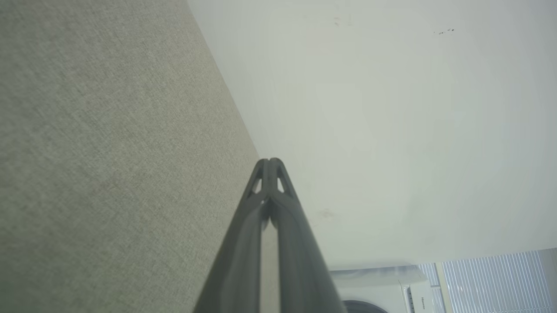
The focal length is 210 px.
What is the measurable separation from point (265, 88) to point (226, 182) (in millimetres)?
408

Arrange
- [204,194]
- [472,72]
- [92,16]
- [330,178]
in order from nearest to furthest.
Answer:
[92,16] → [204,194] → [472,72] → [330,178]

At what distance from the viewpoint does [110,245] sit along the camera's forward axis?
139 mm

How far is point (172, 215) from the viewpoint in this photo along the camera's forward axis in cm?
19.1

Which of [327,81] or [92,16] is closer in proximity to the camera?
[92,16]

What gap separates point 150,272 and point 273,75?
542mm

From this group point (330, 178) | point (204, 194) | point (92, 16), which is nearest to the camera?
point (92, 16)

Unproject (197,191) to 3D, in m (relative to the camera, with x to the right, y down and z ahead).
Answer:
(-0.086, 0.044, 0.226)

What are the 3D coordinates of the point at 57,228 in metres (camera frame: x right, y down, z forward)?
(-0.126, 0.045, 0.115)

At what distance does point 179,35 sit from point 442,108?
0.660 metres

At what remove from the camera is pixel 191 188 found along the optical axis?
219 millimetres

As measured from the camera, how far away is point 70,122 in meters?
0.129

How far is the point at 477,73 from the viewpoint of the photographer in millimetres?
513

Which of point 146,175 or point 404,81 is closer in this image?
point 146,175

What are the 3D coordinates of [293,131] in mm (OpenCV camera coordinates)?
(50, -60, 702)

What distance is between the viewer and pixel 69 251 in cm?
11.8

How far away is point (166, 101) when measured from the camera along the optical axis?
8.27 inches

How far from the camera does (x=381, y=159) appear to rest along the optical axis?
725mm

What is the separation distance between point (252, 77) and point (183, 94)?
1.317 feet

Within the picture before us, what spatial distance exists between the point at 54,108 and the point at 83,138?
0.075 feet

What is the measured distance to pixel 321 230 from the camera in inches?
39.39

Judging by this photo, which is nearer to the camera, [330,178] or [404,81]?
[404,81]

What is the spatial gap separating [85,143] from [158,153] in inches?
2.25
